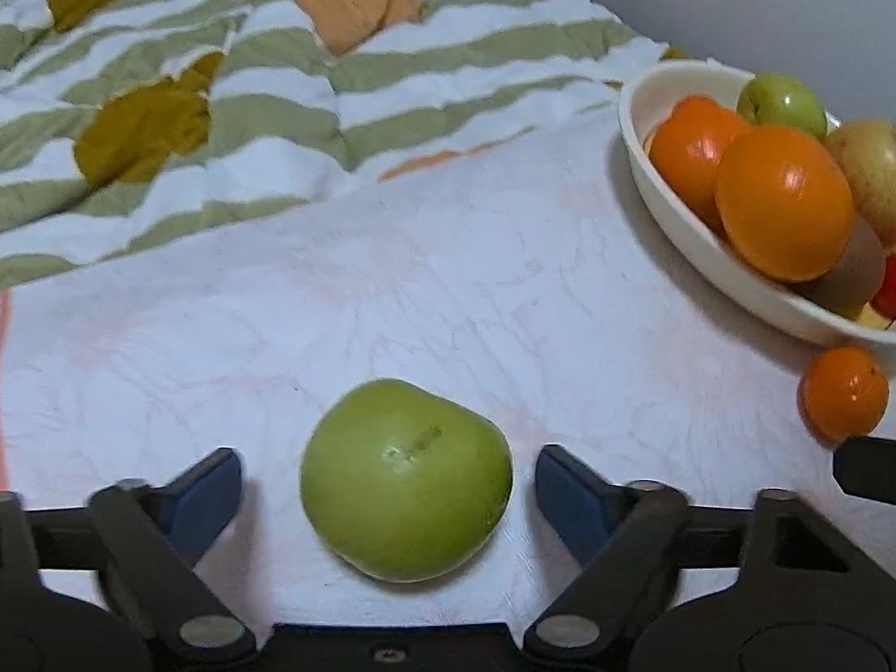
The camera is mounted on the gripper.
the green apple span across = 2.0 inches
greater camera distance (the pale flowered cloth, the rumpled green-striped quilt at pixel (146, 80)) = the rumpled green-striped quilt
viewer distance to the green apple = 5.2 inches
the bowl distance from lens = 8.9 inches
